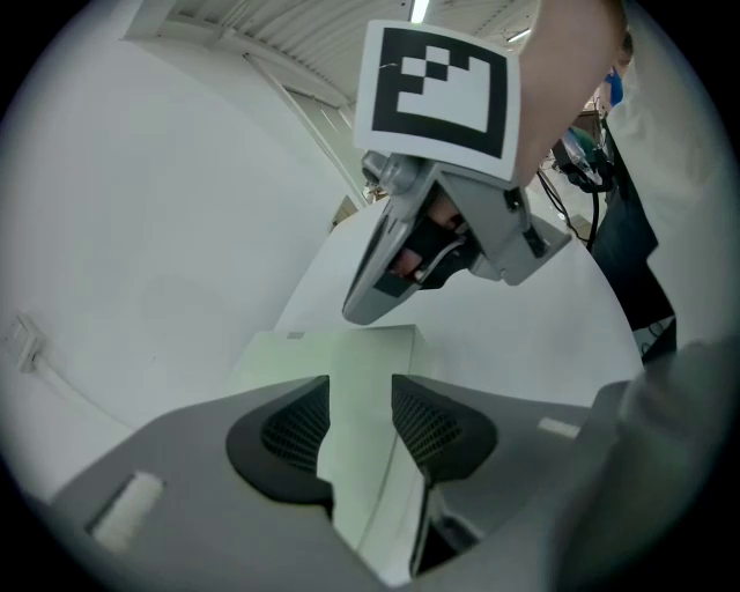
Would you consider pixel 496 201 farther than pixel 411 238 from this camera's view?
No

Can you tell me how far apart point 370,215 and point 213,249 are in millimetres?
496

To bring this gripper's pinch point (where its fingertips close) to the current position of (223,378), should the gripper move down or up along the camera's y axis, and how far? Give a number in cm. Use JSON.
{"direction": "down", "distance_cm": 16.2}

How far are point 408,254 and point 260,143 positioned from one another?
1.04 metres

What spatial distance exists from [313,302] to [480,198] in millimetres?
381

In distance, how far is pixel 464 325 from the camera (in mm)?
188

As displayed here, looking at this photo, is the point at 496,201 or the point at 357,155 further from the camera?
the point at 357,155

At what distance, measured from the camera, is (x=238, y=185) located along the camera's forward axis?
50.0cm

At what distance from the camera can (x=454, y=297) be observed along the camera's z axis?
0.22 metres

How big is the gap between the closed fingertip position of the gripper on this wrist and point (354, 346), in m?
0.06

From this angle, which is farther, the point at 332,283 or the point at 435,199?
the point at 332,283

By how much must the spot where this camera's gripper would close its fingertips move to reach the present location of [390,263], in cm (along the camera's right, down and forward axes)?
(0.6, -7.2, 0.4)

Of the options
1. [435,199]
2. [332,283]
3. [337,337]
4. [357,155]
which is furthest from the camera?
[357,155]

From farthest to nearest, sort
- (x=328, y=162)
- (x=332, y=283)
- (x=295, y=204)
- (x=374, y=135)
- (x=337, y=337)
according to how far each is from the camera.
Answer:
1. (x=328, y=162)
2. (x=295, y=204)
3. (x=332, y=283)
4. (x=337, y=337)
5. (x=374, y=135)

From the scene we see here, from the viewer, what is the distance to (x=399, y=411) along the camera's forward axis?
0.240 feet

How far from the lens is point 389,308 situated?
13.3 cm

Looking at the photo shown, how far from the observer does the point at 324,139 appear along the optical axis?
1.23m

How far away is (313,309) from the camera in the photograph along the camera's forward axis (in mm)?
380

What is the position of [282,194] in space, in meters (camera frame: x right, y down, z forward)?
(-0.394, -0.448, 0.697)

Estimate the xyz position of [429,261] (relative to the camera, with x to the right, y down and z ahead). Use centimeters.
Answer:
(4.1, -2.0, 11.4)

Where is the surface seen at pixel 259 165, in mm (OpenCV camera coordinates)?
(-486, -565, 604)

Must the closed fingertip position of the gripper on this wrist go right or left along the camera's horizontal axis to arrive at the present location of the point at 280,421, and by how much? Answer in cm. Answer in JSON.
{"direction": "left", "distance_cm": 3.3}

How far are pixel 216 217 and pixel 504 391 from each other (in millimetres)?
735

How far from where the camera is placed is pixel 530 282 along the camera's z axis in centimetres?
16.8

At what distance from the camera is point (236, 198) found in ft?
1.59

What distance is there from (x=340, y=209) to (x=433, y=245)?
115.8 centimetres

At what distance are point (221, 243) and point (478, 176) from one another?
0.61m
